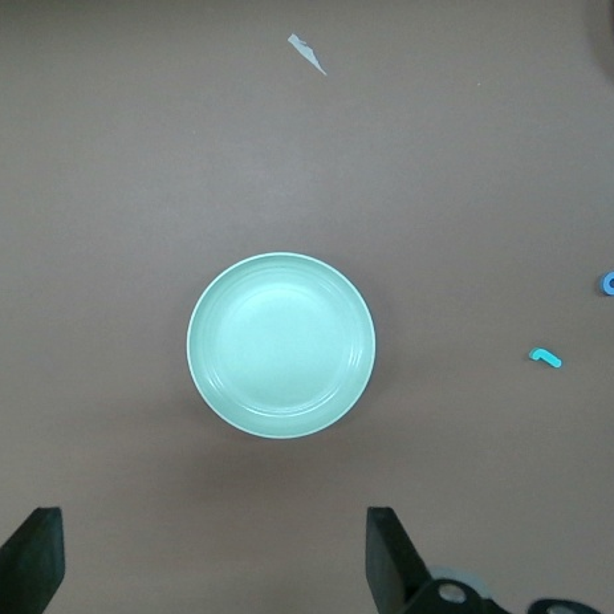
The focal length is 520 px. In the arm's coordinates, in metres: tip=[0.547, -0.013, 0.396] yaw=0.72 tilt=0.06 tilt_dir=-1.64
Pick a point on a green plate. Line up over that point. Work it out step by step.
Green plate: at (280, 330)
Going straight down, the gripper lands at: (254, 333)
Gap right in the picture ≈ 0.028 m
Gap up in the picture ≈ 0.003 m
Picture right, in the arm's axes = (cos(yaw), sin(yaw)) = (cos(0.72), sin(0.72)) = (0.752, 0.659)
Picture up, in the arm's axes = (-sin(yaw), cos(yaw)) = (-0.659, 0.752)
Move = gap right × picture right + gap up × picture up = 0.028 × (0.752, 0.659) + 0.003 × (-0.659, 0.752) = (0.019, 0.021) m
New position = tip + move = (0.547, -0.013) + (0.019, 0.021) = (0.566, 0.008) m
Length of the move = √(0.019² + 0.021²) = 0.028 m
Lined up before the move (within 0.02 m)? 0.028 ≥ 0.02, so no
